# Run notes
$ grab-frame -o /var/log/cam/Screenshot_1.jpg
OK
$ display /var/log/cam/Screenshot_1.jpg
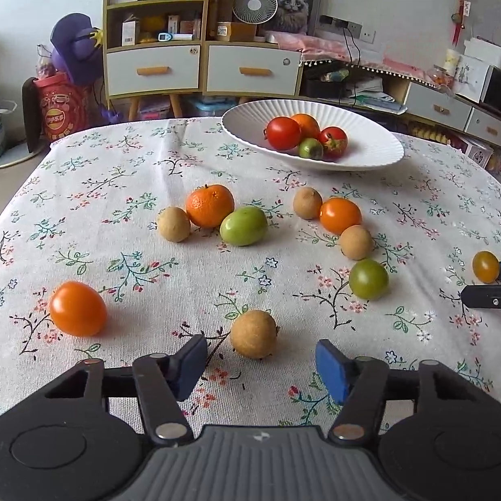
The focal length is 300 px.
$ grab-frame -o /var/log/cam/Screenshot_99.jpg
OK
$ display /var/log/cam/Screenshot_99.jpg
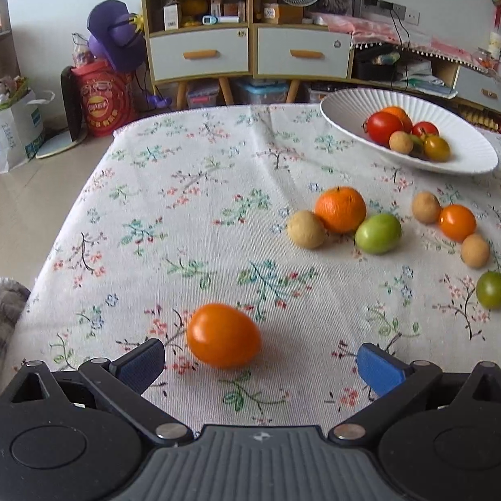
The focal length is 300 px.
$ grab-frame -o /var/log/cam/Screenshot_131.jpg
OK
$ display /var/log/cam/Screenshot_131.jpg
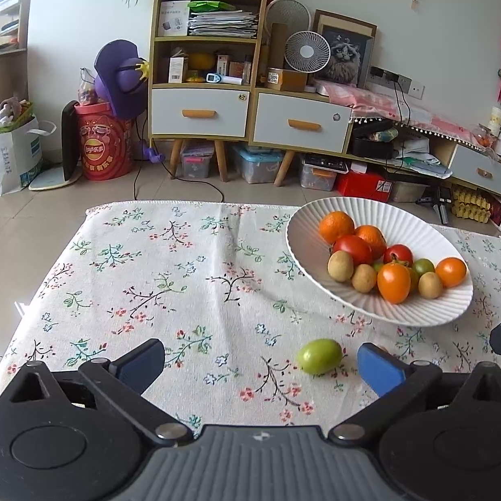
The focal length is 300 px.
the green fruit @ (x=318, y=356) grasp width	3.5 cm
